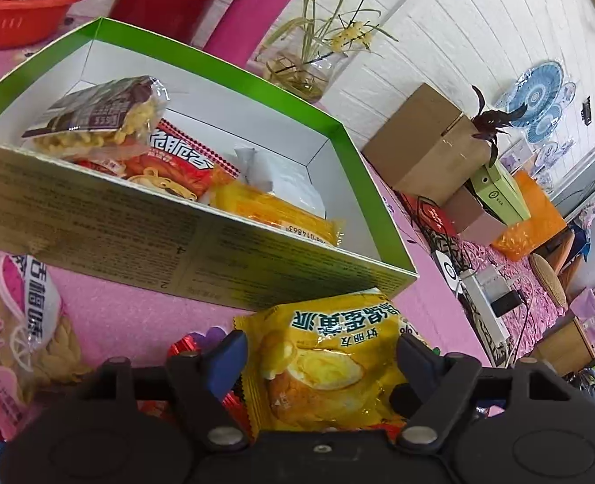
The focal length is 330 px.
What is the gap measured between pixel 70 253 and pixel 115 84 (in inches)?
4.89

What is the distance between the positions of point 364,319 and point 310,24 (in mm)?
420

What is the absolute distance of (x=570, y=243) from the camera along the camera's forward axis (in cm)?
201.0

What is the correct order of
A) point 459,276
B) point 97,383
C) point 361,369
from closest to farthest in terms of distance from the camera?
point 97,383
point 361,369
point 459,276

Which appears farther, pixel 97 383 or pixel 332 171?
pixel 332 171

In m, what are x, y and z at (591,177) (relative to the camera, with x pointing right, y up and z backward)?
(2.114, 0.516, -1.647)

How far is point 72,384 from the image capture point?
98 mm

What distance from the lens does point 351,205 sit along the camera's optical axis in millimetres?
282

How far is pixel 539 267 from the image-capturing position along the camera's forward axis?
4.800 ft

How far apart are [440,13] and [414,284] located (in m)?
0.598

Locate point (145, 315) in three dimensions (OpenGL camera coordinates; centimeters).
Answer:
(-8.0, -3.7, -15.7)

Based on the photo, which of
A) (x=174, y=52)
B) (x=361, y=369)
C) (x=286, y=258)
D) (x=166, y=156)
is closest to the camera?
(x=361, y=369)

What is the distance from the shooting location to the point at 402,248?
219mm

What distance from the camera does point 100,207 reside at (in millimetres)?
118

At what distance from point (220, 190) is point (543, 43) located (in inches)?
41.25

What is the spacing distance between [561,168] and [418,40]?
4.735ft

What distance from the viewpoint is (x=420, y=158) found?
0.690 m

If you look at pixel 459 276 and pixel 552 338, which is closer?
pixel 459 276

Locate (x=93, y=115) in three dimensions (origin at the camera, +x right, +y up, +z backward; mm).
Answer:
(-119, 75, -155)

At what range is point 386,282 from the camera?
0.198 m

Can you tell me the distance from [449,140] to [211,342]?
0.688m

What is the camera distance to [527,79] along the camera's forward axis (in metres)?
0.752

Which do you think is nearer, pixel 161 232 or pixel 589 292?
pixel 161 232
